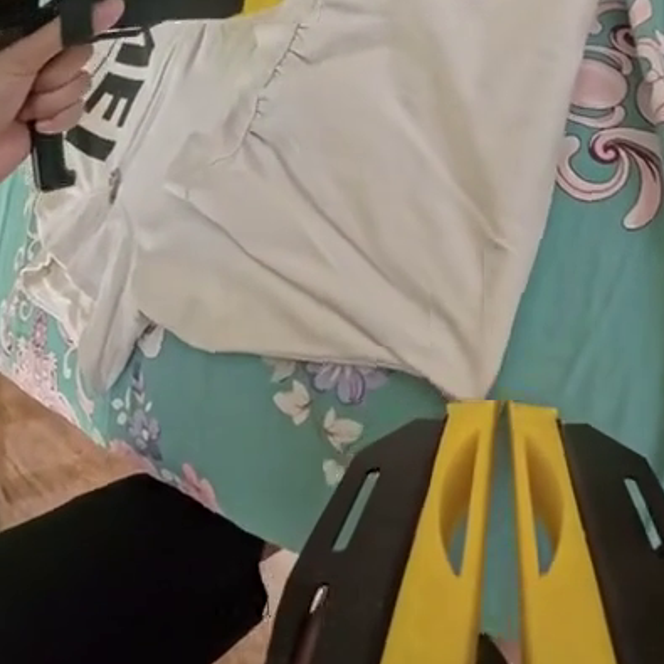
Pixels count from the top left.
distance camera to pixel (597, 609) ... 55 mm.
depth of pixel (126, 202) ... 364 mm.
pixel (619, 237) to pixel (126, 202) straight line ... 346 mm.
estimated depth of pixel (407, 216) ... 205 mm.
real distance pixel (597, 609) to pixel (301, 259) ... 207 mm.
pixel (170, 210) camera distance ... 322 mm.
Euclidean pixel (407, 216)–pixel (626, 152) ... 96 mm.
